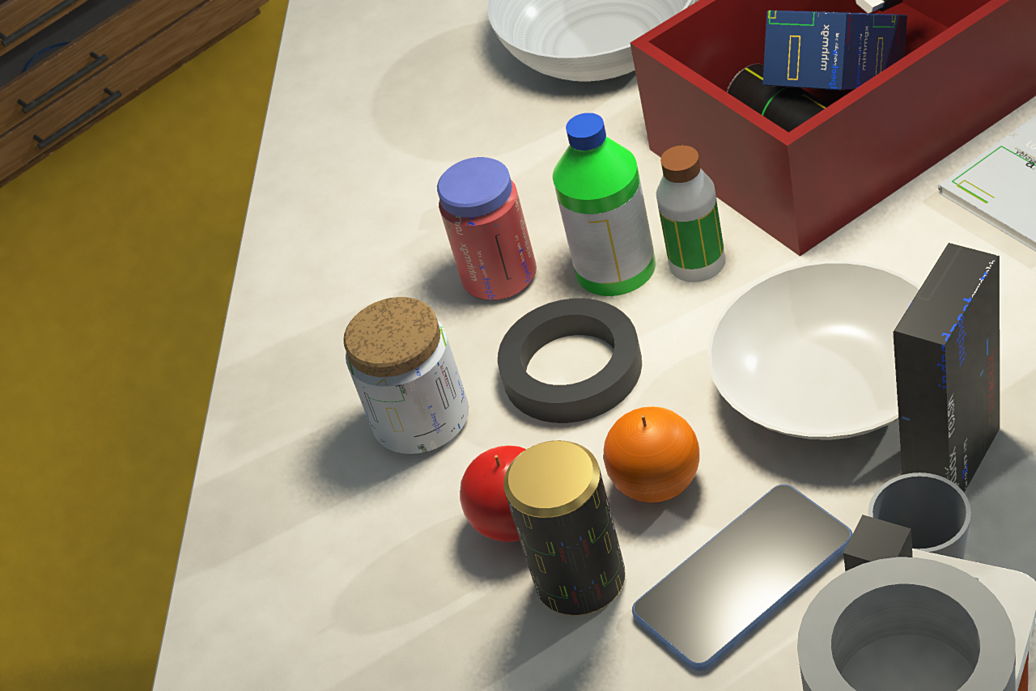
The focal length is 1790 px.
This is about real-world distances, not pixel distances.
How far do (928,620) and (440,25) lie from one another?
0.99 m

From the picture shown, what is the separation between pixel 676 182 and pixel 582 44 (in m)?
0.36

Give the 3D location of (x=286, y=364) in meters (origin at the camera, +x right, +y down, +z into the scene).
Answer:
(-0.195, 0.016, 1.500)

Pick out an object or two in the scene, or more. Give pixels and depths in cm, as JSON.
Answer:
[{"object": "box", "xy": [950, 366], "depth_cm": 115.9}]

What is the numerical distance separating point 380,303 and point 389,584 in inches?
8.53

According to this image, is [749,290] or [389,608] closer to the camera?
[389,608]

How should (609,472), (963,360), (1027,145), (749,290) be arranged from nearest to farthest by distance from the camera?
(963,360)
(609,472)
(749,290)
(1027,145)

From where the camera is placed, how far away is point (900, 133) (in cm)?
146.2

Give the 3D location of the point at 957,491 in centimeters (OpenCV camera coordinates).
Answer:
(28.7, 9.5, 116.7)

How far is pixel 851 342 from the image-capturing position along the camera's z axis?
4.553 ft

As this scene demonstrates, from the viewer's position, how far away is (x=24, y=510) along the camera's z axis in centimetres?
257.4

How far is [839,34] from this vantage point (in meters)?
1.47

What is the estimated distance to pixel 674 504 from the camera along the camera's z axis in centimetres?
131.8

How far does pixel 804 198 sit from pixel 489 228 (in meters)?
0.25

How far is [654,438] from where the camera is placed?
1281 millimetres

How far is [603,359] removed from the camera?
4.700ft

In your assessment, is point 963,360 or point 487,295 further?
point 487,295

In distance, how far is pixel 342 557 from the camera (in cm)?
134.5
